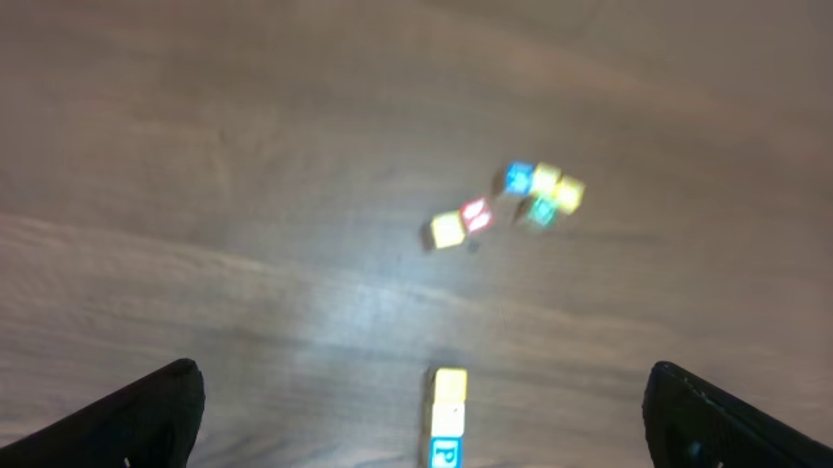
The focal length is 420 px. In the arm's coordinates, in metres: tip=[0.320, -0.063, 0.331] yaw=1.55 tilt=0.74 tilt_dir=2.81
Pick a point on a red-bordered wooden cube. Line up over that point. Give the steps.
Red-bordered wooden cube: pixel (475, 212)
Spot straight below the gripper: (323, 349)
Gap right in the picture ≈ 0.150 m
Gap up in the picture ≈ 0.142 m
Picture right, in the arm's axes = (cos(yaw), sin(yaw)) = (cos(1.55), sin(1.55)) = (0.021, 1.000)
Picture up, in the arm's axes = (-sin(yaw), cos(yaw)) = (-1.000, 0.021)
Move = gap right * picture right + gap up * picture up = 0.150 * (0.021, 1.000) + 0.142 * (-1.000, 0.021) = (-0.139, 0.153) m
Goal = tip + move = (0.320, -0.063) + (-0.139, 0.153) = (0.181, 0.090) m
Length of the move = sqrt((-0.139)^2 + 0.153^2) = 0.207 m
Lined up before moving (within 0.02 m)? 0.207 >= 0.02, so no
